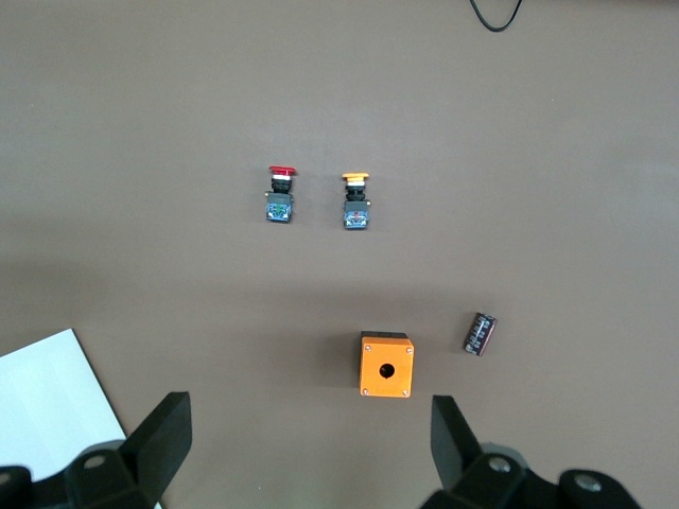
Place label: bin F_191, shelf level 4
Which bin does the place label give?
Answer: F_191
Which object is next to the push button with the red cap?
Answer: The push button with the yellow cap is next to it, on its right.
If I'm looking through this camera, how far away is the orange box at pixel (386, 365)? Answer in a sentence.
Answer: The camera is 0.599 metres from the orange box at pixel (386, 365).
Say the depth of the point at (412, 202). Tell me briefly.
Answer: Roughly 0.620 metres.
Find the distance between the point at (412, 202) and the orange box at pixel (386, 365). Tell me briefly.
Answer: Straight line: 0.245 metres.
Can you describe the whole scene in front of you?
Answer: A plain grey-brown surface holds two push-button switches, one red-capped and one yellow-capped, with an orange box that has a round hole and a small dark component below them. A white panel lies at the left, and a dark cable shows at the top edge. Two black gripper fingers reach in from the bottom.
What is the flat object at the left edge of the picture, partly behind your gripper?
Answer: A white sheet or panel
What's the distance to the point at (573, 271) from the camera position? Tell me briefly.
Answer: Somewhere near 0.636 metres.
